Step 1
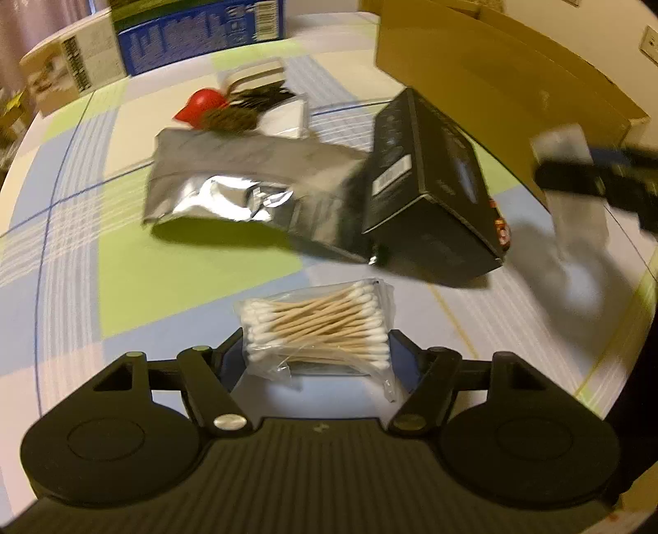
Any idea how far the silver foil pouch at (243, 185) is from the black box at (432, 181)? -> 0.104 metres
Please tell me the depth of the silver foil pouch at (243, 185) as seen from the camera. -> 0.171 metres
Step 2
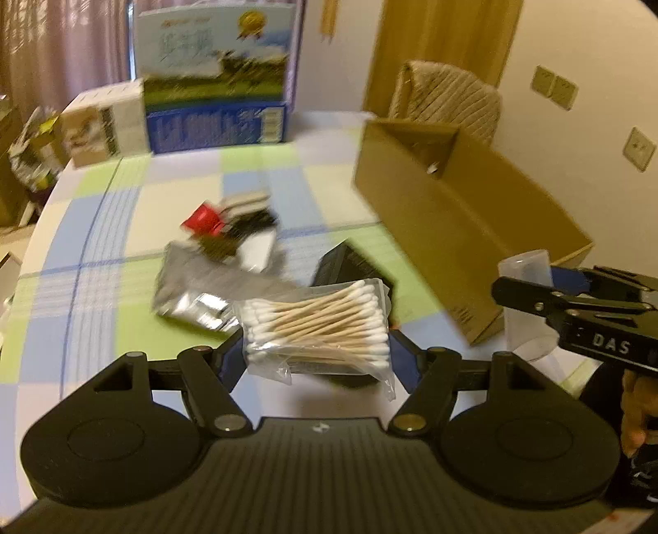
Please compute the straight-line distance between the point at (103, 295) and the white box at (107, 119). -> 0.353 metres
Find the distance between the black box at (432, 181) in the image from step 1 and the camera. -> 0.138 metres
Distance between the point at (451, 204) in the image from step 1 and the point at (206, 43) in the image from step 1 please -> 0.473 metres
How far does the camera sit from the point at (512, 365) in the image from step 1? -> 0.078 metres
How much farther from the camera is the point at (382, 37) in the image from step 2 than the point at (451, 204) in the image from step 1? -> 0.489 metres
